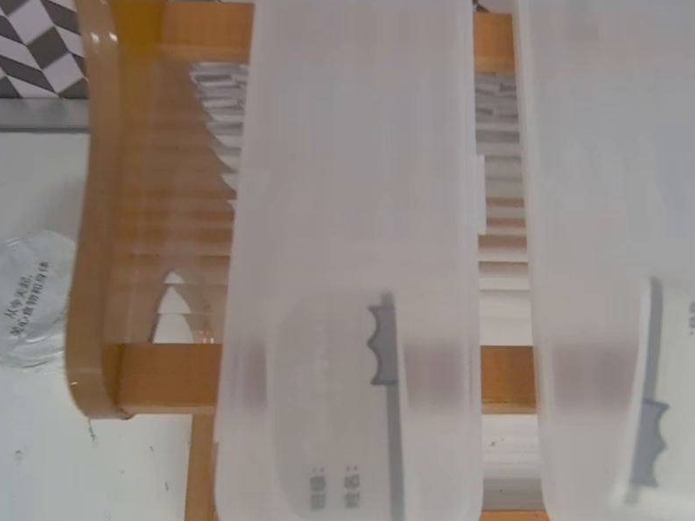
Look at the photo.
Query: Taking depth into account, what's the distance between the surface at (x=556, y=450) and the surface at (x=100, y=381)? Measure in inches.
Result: 5.2 in
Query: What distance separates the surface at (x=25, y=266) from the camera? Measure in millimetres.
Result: 304 mm
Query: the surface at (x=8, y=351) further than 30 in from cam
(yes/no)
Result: No
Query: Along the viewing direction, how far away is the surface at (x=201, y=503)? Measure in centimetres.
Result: 28.7 cm
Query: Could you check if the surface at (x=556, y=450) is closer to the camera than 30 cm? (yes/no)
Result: Yes
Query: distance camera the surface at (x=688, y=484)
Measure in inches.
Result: 6.1 in
